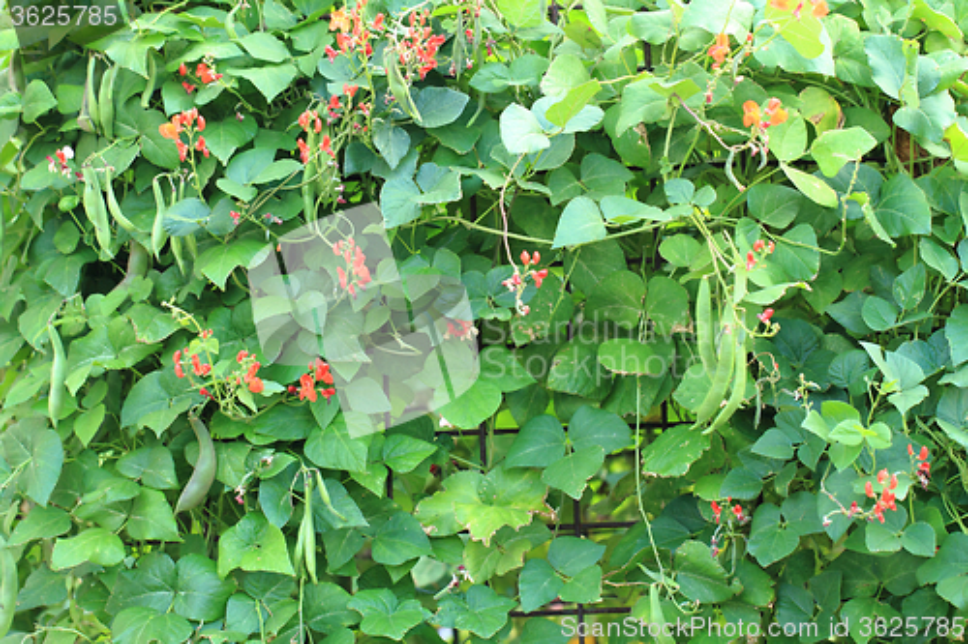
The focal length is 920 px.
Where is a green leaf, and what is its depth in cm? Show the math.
Location: (498, 501)
Edges: (453, 515), (546, 488)
Apparent span = sqrt((546 - 453)**2 + (515 - 488)**2) = 97 px
Physical span ~ 14.1 cm
Distance from the camera = focal length * physical span / apparent span = 920 * 14.1 / 97 = 133.7 cm
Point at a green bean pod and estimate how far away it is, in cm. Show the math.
Location: (719, 378)
Edges: (697, 426), (730, 316)
Apparent span = sqrt((730 - 697)**2 + (426 - 316)**2) = 115 px
Physical span ~ 14.7 cm
Distance from the camera = focal length * physical span / apparent span = 920 * 14.7 / 115 = 117.6 cm
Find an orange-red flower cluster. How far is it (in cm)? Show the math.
Location: (421, 45)
Edges: (421, 12), (421, 78)
Apparent span = 78 - 12 = 66 px
Physical span ~ 9.1 cm
Distance from the camera = focal length * physical span / apparent span = 920 * 9.1 / 66 = 126.8 cm
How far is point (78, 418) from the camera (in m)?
1.360
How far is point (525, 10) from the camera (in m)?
1.330
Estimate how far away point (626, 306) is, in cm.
136.9
